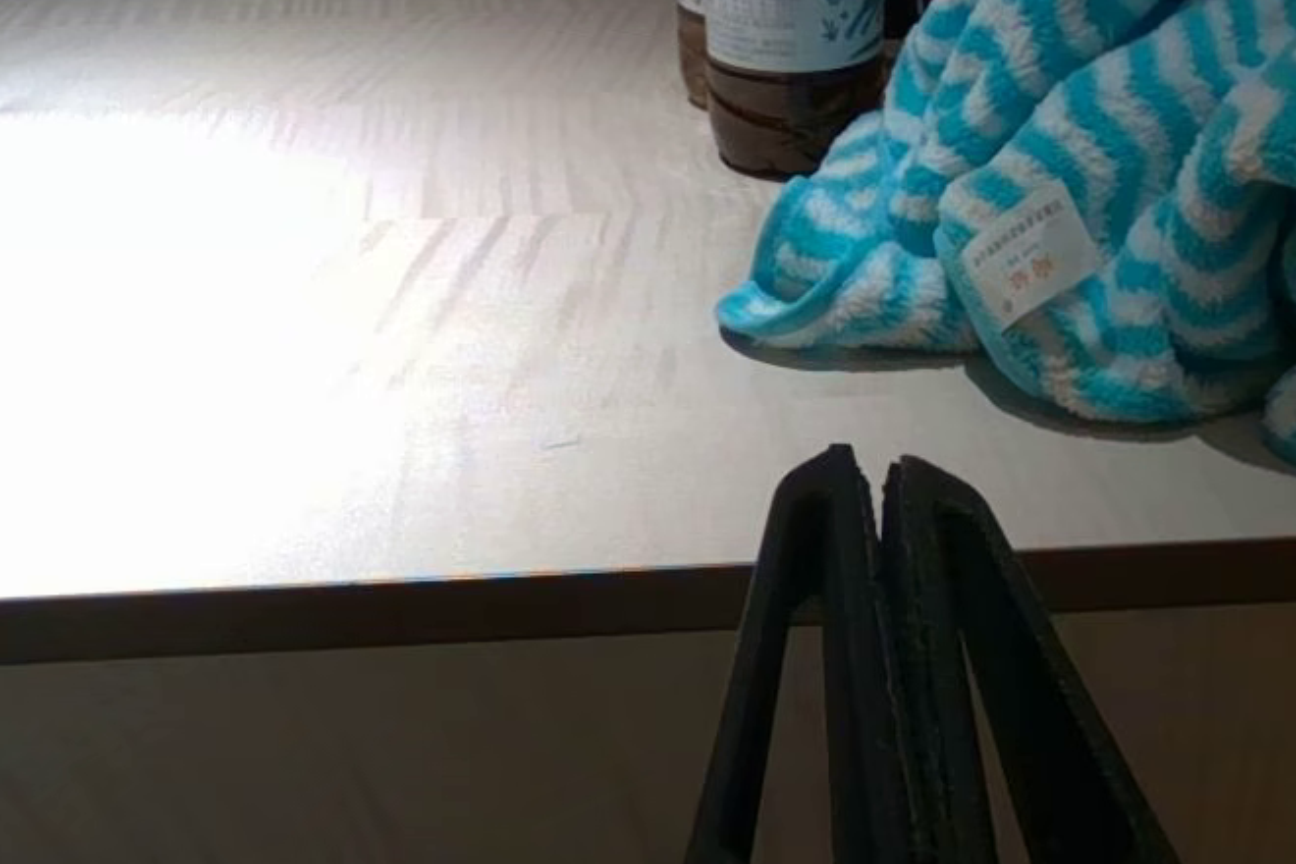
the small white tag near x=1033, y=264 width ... 3 centimetres.
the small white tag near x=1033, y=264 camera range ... 31 centimetres.
